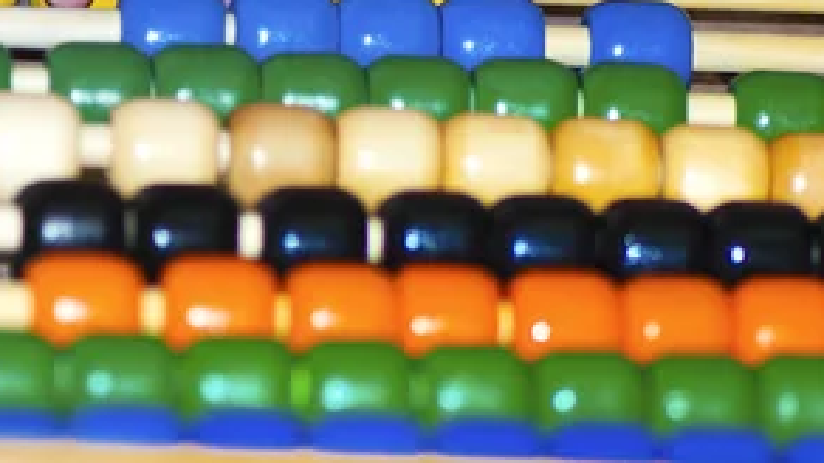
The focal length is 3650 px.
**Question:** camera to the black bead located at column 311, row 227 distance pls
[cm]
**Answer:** 66.7 centimetres

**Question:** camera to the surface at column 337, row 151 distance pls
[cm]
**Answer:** 69.1 centimetres

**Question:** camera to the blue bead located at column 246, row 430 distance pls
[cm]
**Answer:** 62.8 centimetres

